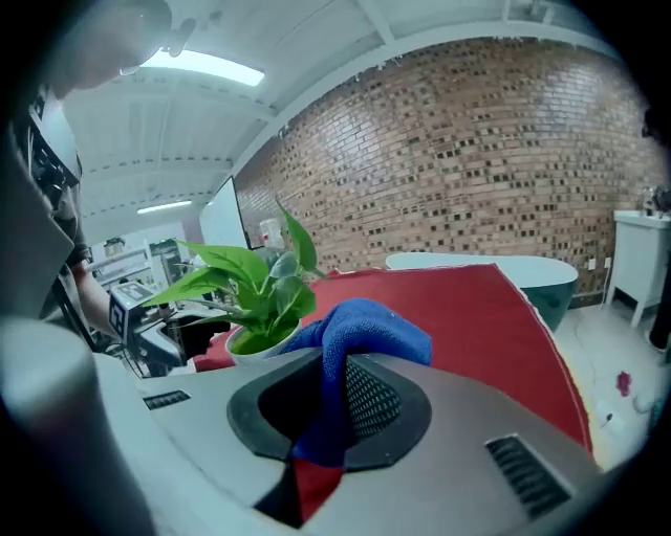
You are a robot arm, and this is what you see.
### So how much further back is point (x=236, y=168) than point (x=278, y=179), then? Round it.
approx. 0.6 metres

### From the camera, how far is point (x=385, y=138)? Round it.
approx. 1.2 metres

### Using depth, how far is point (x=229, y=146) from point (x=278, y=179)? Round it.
approx. 1.7 metres

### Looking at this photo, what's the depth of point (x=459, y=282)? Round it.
approx. 0.4 metres

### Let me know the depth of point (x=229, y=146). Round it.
approx. 2.4 metres

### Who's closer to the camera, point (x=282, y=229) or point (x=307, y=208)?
point (x=307, y=208)

